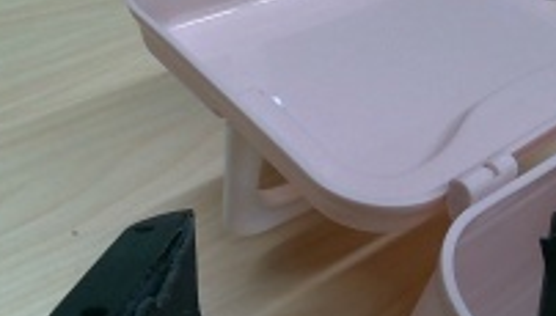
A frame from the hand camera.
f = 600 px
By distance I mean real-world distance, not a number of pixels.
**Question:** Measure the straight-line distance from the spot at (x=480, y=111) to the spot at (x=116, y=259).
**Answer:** Around 169 millimeters.

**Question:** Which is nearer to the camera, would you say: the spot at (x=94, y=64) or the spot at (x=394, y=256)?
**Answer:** Looks like the spot at (x=394, y=256).

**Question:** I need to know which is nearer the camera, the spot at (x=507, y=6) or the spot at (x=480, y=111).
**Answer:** It's the spot at (x=480, y=111).

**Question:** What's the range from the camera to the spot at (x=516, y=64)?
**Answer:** It's 255 millimeters away.

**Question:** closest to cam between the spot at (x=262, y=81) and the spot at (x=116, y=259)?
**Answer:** The closer one is the spot at (x=116, y=259).

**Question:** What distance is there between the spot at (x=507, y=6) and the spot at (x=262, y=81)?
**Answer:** About 132 millimeters.

